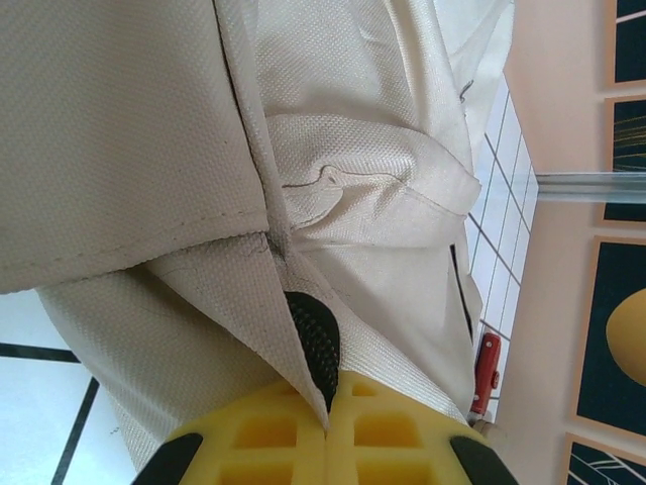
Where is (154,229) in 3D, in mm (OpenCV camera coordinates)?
(-34, -3, 82)

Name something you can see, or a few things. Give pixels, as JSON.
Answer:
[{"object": "bag", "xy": [373, 217]}]

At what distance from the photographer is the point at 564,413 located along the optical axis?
26.30 inches

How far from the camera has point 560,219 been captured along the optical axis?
768 mm

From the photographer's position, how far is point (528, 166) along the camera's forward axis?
67.0 centimetres

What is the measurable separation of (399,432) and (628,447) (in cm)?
76.9

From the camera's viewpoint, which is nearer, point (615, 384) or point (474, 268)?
point (474, 268)

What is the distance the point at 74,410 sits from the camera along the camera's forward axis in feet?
0.46

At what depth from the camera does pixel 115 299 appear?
0.281 ft

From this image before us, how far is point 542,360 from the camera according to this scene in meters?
0.71

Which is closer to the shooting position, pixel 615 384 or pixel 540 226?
pixel 615 384

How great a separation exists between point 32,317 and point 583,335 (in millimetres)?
800

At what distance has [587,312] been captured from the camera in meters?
0.70

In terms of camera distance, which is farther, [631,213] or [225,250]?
[631,213]

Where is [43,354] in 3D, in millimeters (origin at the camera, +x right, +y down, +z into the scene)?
(-92, 36, 131)

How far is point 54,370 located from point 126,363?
2.72 inches

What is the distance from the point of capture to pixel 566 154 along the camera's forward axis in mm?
693

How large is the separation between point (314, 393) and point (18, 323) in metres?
0.11
